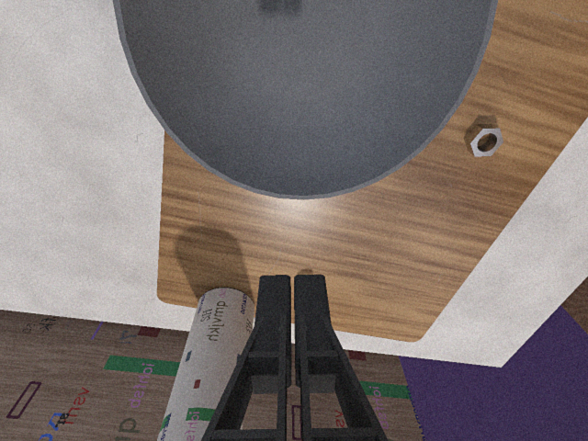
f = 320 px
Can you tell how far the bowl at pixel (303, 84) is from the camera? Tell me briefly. That's 20.0 cm.
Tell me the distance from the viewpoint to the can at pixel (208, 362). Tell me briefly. 23.0 cm, roughly.
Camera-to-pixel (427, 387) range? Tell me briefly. Around 203.1 cm.
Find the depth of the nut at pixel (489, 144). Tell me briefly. Looks like 22.3 cm.
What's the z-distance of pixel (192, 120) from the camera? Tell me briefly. It's roughly 18.4 cm from the lens.
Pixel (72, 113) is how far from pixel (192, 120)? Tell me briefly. 9.4 cm or so.
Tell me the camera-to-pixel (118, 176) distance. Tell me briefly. I'd say 23.8 cm.
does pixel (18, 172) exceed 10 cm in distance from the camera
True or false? true
